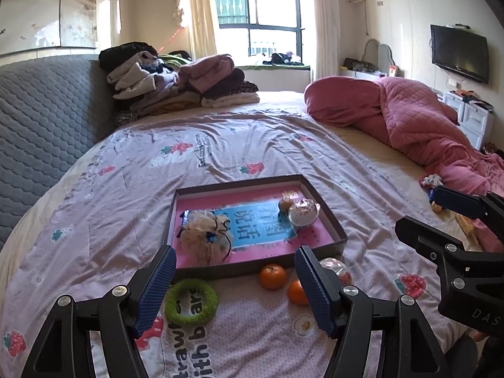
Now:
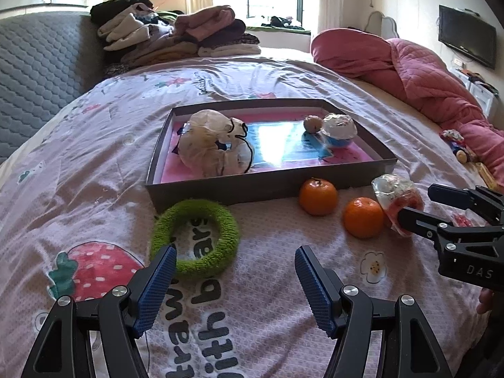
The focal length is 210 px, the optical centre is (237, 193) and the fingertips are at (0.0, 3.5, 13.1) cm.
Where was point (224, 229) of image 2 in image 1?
[208, 300]
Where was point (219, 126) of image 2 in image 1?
[207, 227]
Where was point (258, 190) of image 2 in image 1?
[233, 272]
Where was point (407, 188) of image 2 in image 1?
[342, 272]
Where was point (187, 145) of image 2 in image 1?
[185, 238]
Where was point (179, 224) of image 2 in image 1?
[182, 293]
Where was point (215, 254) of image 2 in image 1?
[201, 314]
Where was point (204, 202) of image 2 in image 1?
[197, 281]
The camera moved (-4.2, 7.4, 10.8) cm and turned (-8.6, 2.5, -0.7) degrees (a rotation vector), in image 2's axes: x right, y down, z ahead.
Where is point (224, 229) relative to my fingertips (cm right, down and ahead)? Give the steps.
In image 1: (208, 300)
Lens distortion: too large to triangulate
Estimated depth: about 16.2 cm
Right of the camera = (x - centre x) * depth / focal length = (224 - 237) * 16.2 / 210 = -1.0 cm
Down from the camera = (y - centre y) * depth / focal length = (229 - 193) * 16.2 / 210 = 2.8 cm
From the fingertips = (right, down, depth) - fingertips = (-1.0, 2.8, 16.2) - (0.0, 3.5, 13.1) = (-1.0, -0.7, 3.1) cm
Between the fingers? no
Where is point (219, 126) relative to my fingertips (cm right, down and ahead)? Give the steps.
In image 1: (207, 227)
Lens distortion: small
Without the rotation = (207, 227) rotated by (8.6, -2.5, 0.7) degrees = (198, 195)
Disparity in y = 195 - 126 = 69 px
Pixels from centre = 195 - 193 = 2 px
Depth = (focal length * move down - pixels from centre * move ahead) / disparity = (210 * 7.4 - 2 * 10.8) / 69 = (1554 - 21.6) / 69 = 1532.4 / 69 = 22.2 cm
Right of the camera: about -2.0 cm
Down from the camera: about -7.4 cm
From the fingertips = (right, down, depth) - fingertips = (-2.0, -7.4, 22.2) - (0.0, 3.5, 13.1) = (-2.0, -10.9, 9.1) cm
Between the fingers? no
